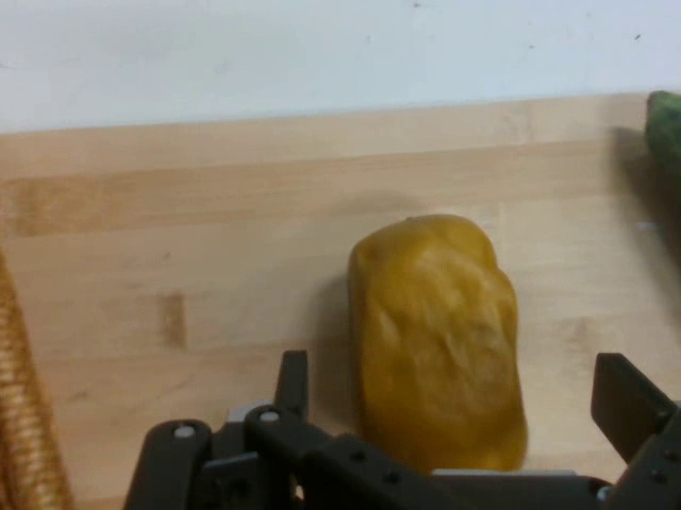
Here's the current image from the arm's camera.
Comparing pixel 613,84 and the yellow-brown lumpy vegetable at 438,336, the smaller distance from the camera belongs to the yellow-brown lumpy vegetable at 438,336.
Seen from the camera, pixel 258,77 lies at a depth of 29.0 centimeters.
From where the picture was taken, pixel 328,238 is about 27.0 centimeters away.
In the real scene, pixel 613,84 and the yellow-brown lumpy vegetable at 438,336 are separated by 16.7 centimeters, point to point.
